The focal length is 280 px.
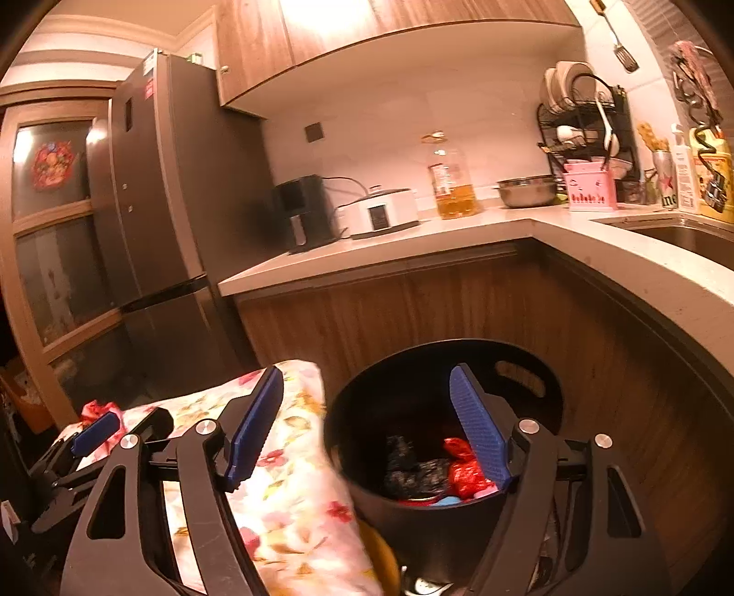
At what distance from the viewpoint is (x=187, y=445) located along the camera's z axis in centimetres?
6.5

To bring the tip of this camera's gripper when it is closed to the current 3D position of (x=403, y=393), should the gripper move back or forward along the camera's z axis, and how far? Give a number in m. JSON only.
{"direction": "forward", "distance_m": 0.211}

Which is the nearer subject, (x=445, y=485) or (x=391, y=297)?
(x=445, y=485)

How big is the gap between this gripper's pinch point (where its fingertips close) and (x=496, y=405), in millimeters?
62

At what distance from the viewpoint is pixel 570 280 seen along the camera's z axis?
0.466m

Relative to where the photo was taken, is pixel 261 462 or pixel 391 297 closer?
pixel 261 462

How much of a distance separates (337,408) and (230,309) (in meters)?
0.800

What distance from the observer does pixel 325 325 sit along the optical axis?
0.865 m

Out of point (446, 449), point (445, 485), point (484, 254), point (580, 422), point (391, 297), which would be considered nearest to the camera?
point (445, 485)

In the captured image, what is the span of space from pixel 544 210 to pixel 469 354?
2.238 ft

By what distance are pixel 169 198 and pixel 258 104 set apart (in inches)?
25.84

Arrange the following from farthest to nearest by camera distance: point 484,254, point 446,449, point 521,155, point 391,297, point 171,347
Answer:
point 521,155, point 171,347, point 391,297, point 484,254, point 446,449

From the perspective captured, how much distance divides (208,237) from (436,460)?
942 mm

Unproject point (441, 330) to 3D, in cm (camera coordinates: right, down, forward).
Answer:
(21.6, 8.7, 78.2)

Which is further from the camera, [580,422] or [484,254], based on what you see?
[484,254]

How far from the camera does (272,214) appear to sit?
49.89 inches

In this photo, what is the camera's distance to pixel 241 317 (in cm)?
94.2

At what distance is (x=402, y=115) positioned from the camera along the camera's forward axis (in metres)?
1.070

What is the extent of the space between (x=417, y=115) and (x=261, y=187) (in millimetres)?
792

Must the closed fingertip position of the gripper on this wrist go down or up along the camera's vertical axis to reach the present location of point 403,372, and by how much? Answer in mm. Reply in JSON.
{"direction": "down", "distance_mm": 52}

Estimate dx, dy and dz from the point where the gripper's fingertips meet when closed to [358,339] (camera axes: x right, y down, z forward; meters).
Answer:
(-0.020, 0.084, 0.724)

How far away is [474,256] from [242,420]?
70.5 cm

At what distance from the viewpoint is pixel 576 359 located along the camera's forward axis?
460mm

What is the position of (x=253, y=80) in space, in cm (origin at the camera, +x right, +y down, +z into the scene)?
(-44.3, -87.7, 81.1)

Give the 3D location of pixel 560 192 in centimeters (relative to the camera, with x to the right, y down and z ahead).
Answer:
(76.1, -42.0, 85.6)

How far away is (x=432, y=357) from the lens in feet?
1.110

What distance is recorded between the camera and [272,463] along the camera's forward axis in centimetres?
29.5
